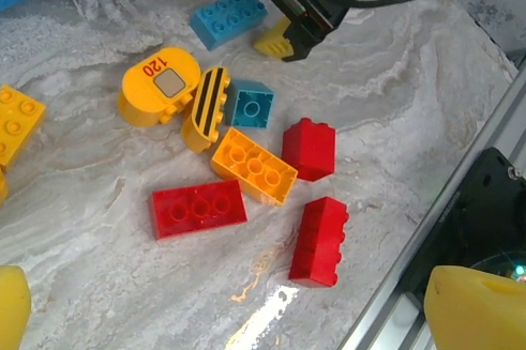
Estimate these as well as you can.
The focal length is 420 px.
Trimming the image from the top edge downward, which of the orange brick seen at (253, 165) or the light blue brick seen at (228, 17) stays visible longer?
the orange brick

Suppose the gripper picks items starting from the bottom of the frame and working up. Which of the red brick seen at (199, 208) or the light blue brick seen at (228, 17) does it pick first?
the red brick

